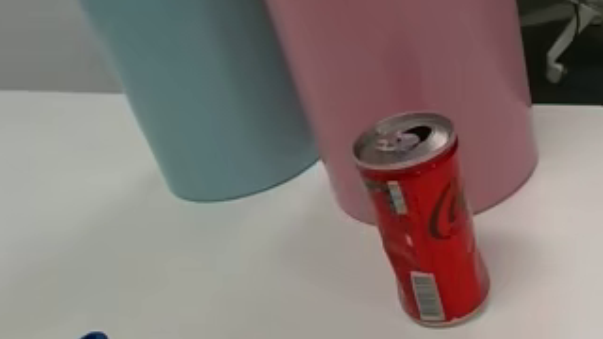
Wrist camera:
The width across the can at pixel [424, 219] works out to 4.6 cm.
Tip to tip, the can at pixel [424, 219] measures about 11.3 cm.
